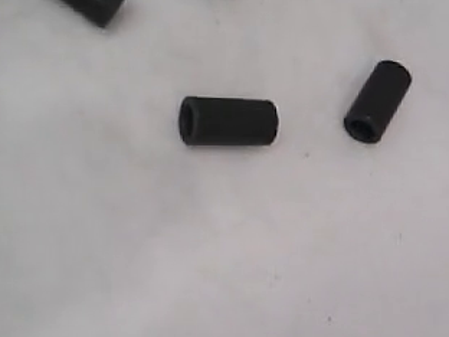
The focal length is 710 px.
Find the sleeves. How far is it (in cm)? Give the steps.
Location: (228, 123)
Edge pixels: (179, 121), (278, 121)
Apparent size = 278 − 179 = 99 px
Real size ≈ 3.7 cm
Depth = focal length × real size ÷ apparent size = 710 × 3.7 ÷ 99 = 26.5 cm
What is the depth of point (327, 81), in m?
0.304
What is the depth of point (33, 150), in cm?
23.8
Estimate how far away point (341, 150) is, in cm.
30.1
